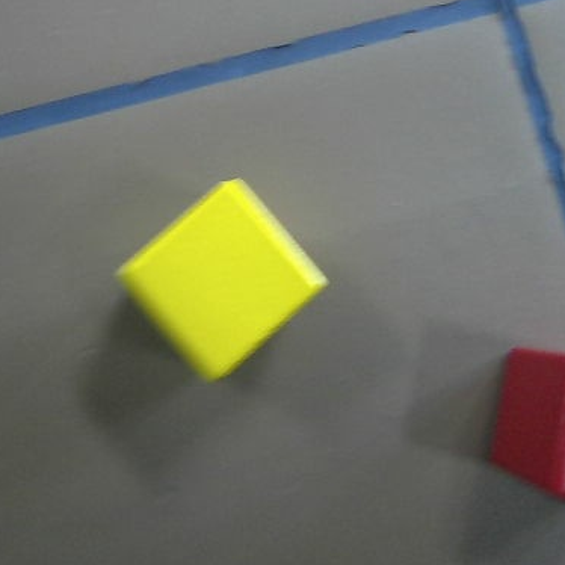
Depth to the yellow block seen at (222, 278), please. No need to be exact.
The yellow block seen at (222, 278) sits about 0.24 m away.
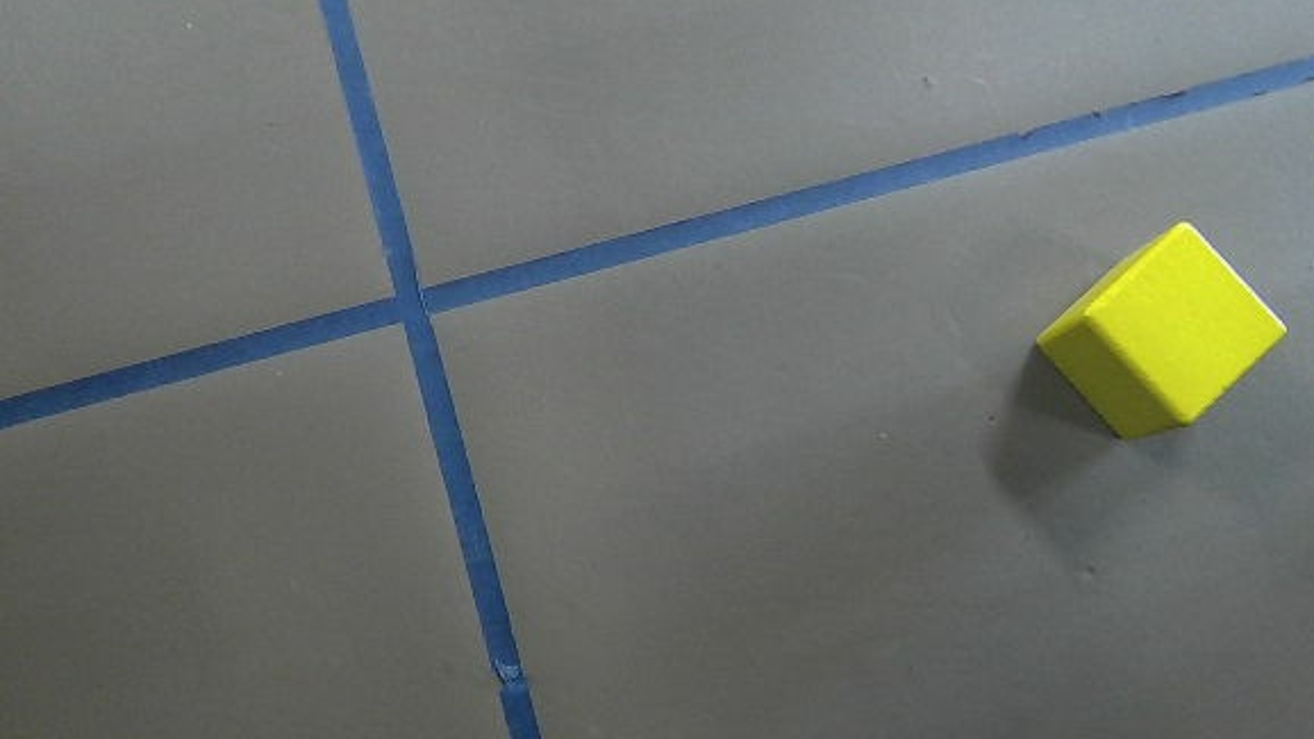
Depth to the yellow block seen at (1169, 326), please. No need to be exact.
The yellow block seen at (1169, 326) sits about 0.34 m away.
